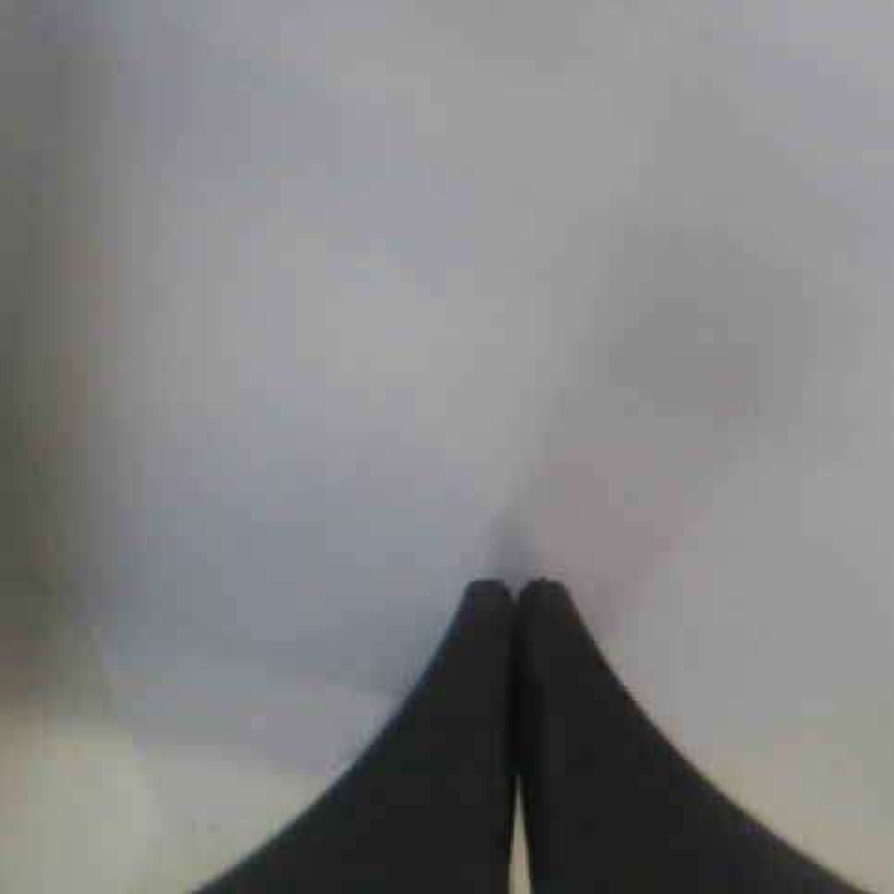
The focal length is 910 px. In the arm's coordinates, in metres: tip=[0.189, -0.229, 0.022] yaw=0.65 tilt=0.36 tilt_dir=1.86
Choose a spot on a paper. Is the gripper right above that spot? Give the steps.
Paper: at (468, 278)
Where the gripper would land: (507, 640)
Offset right in the picture ~ -0.006 m
Offset up in the picture ~ 0.048 m
Picture right, in the arm's axes = (cos(yaw), sin(yaw)) = (cos(0.65), sin(0.65)) = (0.796, 0.605)
Picture up, in the arm's axes = (-sin(yaw), cos(yaw)) = (-0.605, 0.796)
Move = offset right * picture right + offset up * picture up = -0.006 * (0.796, 0.605) + 0.048 * (-0.605, 0.796) = (-0.034, 0.035) m
Goal = tip + move = (0.189, -0.229) + (-0.034, 0.035) = (0.155, -0.194) m
Length of the move = sqrt((-0.034)**2 + 0.035**2) = 0.049 m
Lined up (within 0.02 m)? 0.049 >= 0.02, so no
